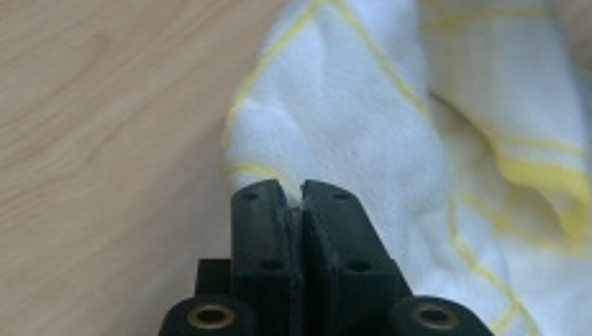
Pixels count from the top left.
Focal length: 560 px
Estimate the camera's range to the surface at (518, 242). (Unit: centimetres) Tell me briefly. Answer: The camera is separated from the surface at (518, 242) by 17.7 cm.
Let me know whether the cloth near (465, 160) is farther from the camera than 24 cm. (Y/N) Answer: N
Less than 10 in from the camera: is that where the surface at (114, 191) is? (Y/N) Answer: Y
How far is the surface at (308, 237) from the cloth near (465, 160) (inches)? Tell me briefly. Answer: Taking depth into account, the surface at (308, 237) and the cloth near (465, 160) are 4.2 in apart.
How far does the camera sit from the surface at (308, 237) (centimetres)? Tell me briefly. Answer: The surface at (308, 237) lies at roughly 9.5 cm from the camera.
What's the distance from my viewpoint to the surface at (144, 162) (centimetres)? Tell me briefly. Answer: The surface at (144, 162) has a depth from the camera of 18.3 cm.
